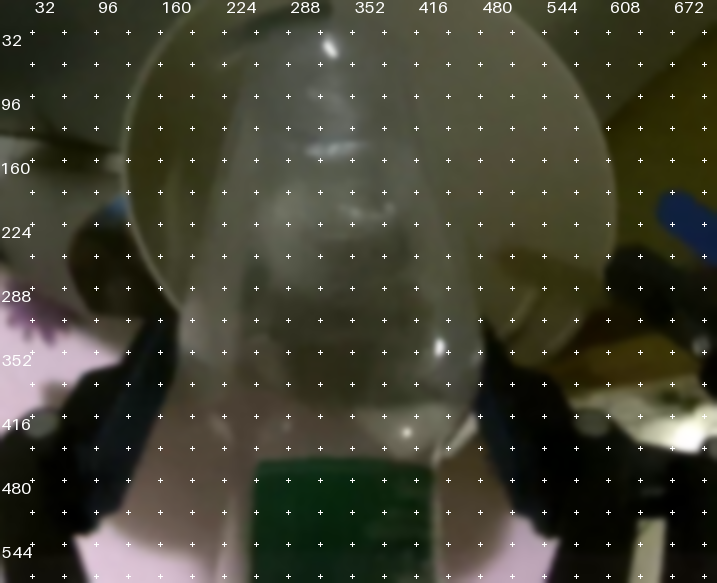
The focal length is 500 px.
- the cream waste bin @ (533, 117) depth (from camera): 9.5 inches.
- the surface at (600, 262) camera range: 7.7 inches.
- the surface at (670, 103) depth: 17.3 inches.
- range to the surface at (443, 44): 9.9 inches.
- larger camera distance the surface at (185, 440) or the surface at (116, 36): The surface at (116, 36).
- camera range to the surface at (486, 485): 5.7 inches.
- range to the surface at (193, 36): 7.3 inches.
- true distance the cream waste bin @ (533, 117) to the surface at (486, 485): 7.4 inches.
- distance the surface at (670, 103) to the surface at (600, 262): 15.2 inches.
